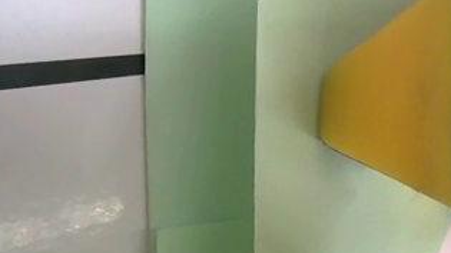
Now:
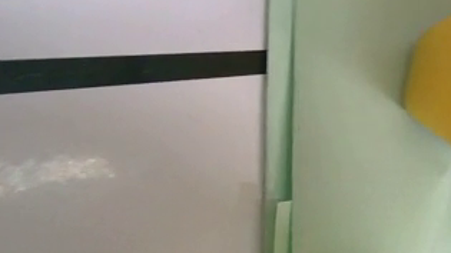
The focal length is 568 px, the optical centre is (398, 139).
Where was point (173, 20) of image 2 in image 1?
out of view
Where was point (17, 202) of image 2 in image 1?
out of view
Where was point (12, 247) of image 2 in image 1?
out of view
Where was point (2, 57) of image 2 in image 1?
out of view
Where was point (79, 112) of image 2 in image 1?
out of view
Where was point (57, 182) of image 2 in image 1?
out of view
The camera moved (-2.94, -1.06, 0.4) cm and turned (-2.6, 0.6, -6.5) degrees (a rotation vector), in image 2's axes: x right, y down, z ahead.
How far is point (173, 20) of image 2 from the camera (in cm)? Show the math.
Match in image 1: out of view, so can't triangulate
Estimated depth ≈ 8.3 cm
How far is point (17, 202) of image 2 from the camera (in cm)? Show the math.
Match in image 1: out of view, so can't triangulate
Estimated depth ≈ 6.7 cm
